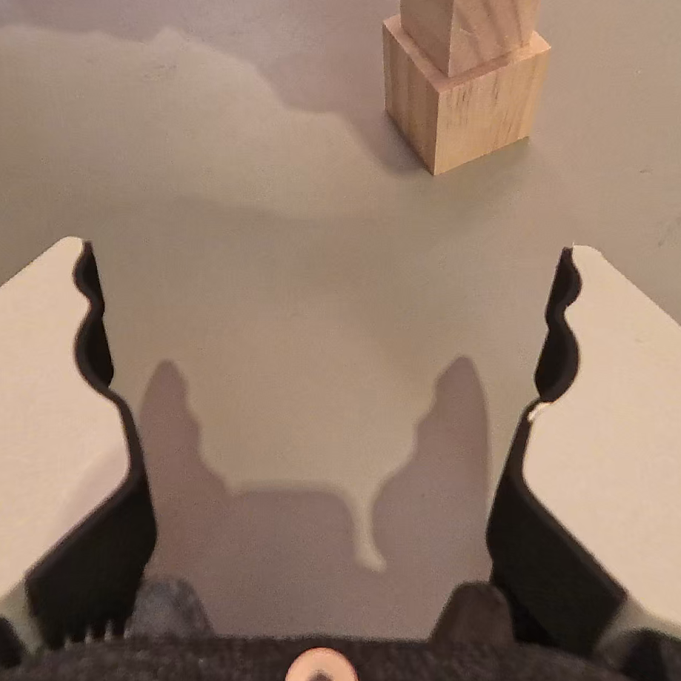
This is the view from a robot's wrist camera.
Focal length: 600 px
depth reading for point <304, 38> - 31.6cm.
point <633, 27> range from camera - 29.6cm.
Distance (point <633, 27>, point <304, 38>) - 17.2cm.
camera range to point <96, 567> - 7.0cm.
